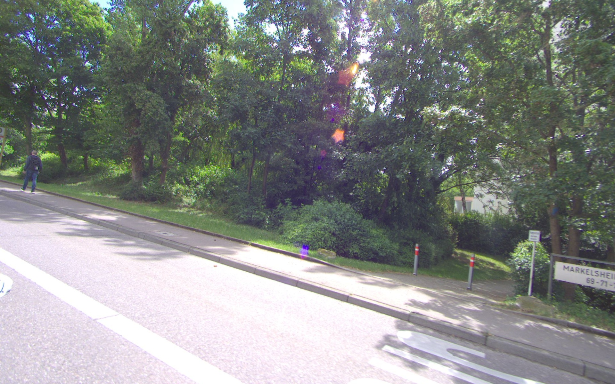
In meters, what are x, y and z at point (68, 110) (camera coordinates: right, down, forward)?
(-18.87, -6.79, 24.76)

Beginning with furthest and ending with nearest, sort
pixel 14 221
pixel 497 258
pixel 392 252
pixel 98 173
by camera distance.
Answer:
pixel 98 173, pixel 497 258, pixel 392 252, pixel 14 221

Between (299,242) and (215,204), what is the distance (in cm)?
922

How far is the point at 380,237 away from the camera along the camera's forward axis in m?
11.4

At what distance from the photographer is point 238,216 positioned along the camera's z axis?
15518mm

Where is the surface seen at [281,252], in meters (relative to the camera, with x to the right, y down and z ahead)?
(-0.71, 1.29, 8.26)

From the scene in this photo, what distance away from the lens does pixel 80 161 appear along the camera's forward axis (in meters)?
29.5

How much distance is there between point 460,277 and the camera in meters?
12.9

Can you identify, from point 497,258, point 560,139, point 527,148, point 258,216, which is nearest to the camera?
point 560,139

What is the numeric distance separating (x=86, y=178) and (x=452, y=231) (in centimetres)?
2823

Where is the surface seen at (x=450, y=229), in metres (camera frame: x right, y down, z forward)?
(9.93, 1.93, 22.10)

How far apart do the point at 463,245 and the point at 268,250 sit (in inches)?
821

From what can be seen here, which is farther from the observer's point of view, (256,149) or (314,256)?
(256,149)

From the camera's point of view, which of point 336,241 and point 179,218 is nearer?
point 336,241

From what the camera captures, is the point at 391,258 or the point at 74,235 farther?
the point at 391,258

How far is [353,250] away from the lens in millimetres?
10189

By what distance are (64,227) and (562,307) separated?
454 inches

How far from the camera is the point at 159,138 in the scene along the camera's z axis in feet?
52.6

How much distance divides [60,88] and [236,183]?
628 inches

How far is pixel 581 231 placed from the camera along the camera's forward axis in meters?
6.21

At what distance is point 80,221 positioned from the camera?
9488 mm

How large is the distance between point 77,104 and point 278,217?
20.0 m

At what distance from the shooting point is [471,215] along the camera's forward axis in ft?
81.8
